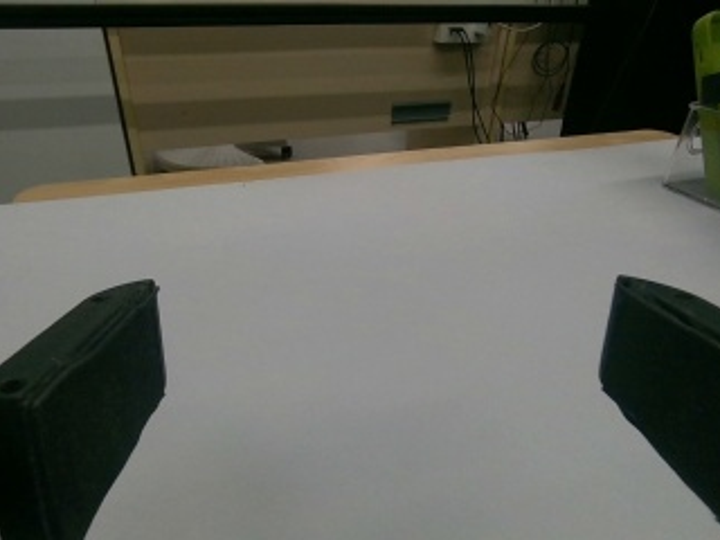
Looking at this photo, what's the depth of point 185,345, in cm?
I'd estimate 24.3 centimetres.
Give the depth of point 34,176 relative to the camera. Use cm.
That's 125.8 centimetres.
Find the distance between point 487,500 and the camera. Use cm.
Maybe 18.0 centimetres.
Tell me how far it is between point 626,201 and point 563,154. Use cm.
12.4 centimetres or so.
